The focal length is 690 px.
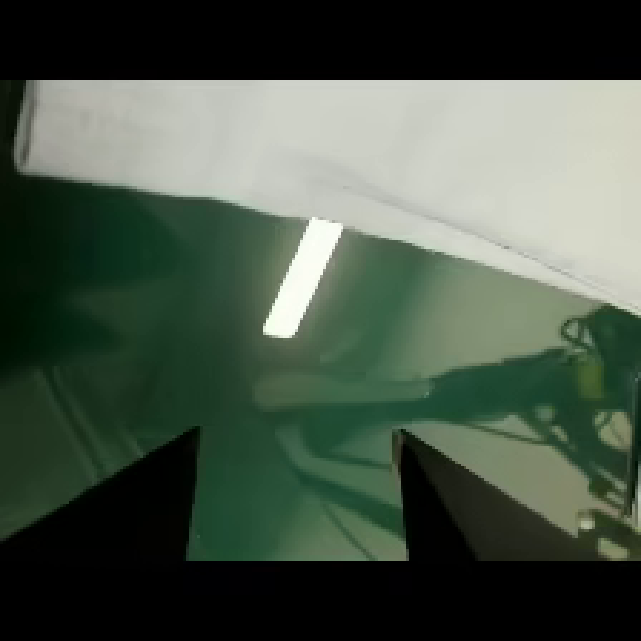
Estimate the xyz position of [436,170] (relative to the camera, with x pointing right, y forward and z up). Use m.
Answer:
(0.043, 0.214, 0.050)

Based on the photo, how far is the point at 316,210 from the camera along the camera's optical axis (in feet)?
0.635

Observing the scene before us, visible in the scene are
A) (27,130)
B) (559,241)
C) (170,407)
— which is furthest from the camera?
(559,241)

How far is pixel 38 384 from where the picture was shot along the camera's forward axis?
6.75 inches

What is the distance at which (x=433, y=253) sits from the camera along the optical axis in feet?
0.772

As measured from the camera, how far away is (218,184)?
0.551 feet

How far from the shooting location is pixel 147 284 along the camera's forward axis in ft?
0.575

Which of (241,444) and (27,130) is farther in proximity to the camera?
(241,444)

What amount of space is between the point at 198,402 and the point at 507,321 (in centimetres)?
14.3

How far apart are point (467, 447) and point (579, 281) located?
3.51 inches

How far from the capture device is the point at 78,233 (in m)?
0.158

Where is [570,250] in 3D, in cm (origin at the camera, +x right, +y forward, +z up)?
(11.2, 28.2, 3.3)

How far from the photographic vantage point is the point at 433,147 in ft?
0.685

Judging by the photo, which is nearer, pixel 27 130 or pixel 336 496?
pixel 27 130

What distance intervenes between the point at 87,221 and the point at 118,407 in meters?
0.056

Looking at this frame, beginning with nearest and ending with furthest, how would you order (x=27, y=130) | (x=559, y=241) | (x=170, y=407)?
(x=27, y=130) → (x=170, y=407) → (x=559, y=241)

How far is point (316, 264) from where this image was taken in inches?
8.12

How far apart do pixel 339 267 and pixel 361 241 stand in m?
0.011

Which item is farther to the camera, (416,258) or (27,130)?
(416,258)

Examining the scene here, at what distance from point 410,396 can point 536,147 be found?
0.335 ft

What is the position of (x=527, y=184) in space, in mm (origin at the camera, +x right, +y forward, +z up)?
(81, 244, 52)

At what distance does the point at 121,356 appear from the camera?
0.181 metres
